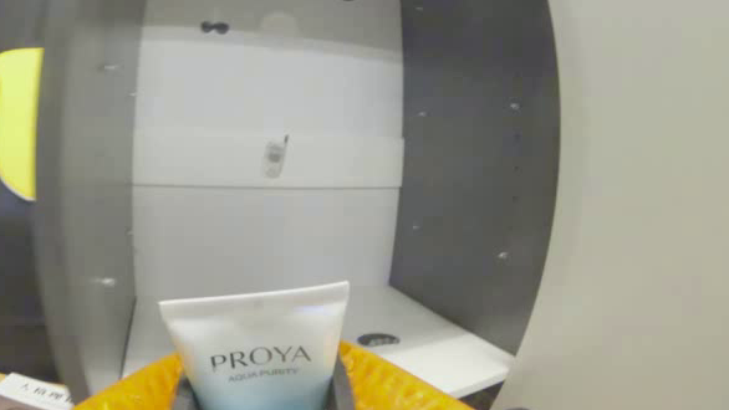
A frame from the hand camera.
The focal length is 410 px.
Point to a cabinet, then give the depth in centimeters. (278, 108), 48.0 cm
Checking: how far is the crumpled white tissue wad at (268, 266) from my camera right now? Not in view
Judging from the image, how far is the white-and-blue tube at (260, 384) from point (382, 401)? 3.5 cm
